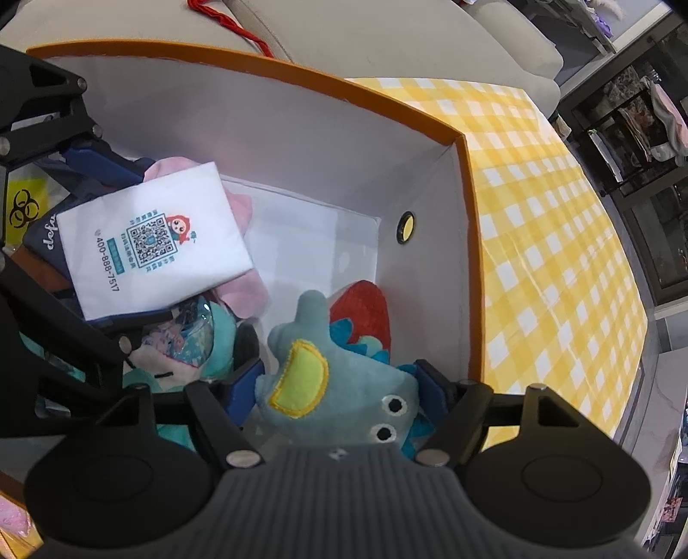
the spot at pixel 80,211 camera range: 4.8 in
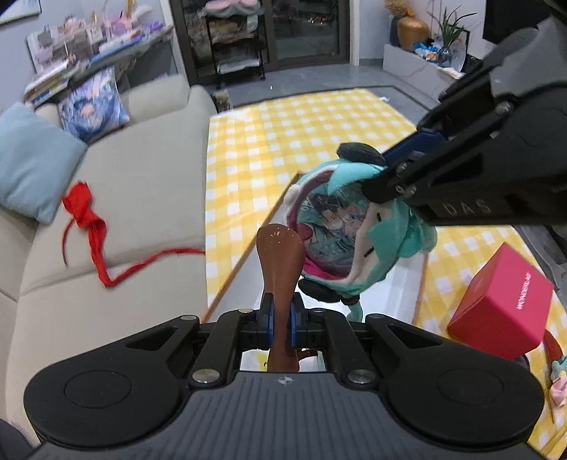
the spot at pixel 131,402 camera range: 1.7 in
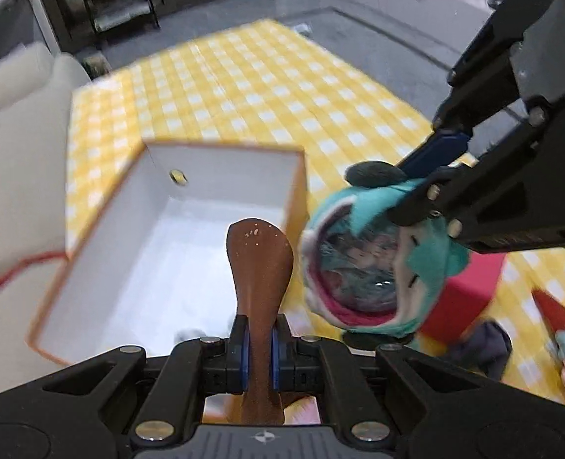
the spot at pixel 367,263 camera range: 8.0 in
